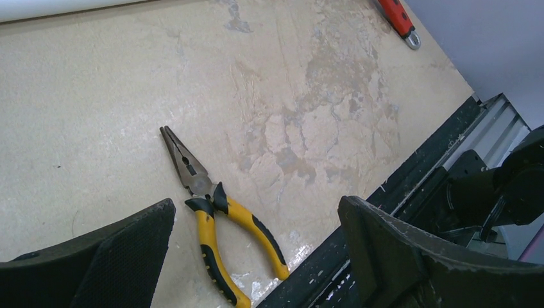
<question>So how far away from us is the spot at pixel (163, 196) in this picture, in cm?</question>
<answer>22.3 centimetres</answer>
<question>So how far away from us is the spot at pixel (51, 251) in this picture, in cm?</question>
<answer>7.8 centimetres</answer>
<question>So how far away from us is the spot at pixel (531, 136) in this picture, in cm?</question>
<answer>26.7 centimetres</answer>
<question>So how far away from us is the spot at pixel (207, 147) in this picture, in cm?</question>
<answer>25.2 centimetres</answer>
